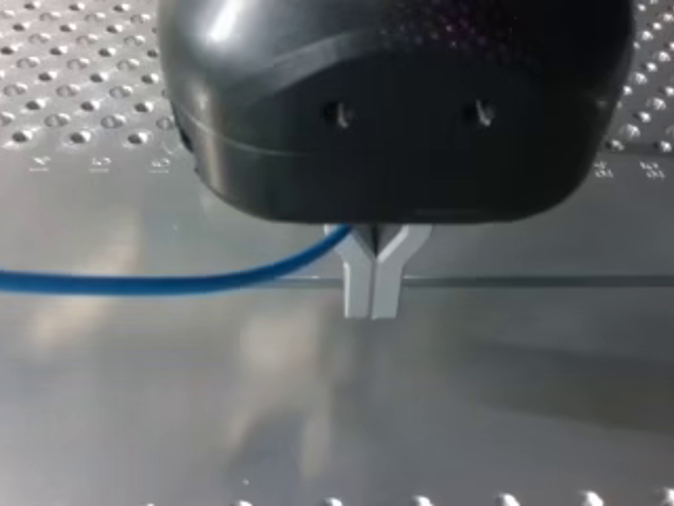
The range from the camera to pixel <470, 239> is 209 millimetres.
The distance from the camera to pixel <477, 66> is 78 millimetres.
The depth of pixel <536, 338> is 182 millimetres.
Seen from the camera, of pixel <338, 93> and pixel <133, 30> the further one is pixel <133, 30>.
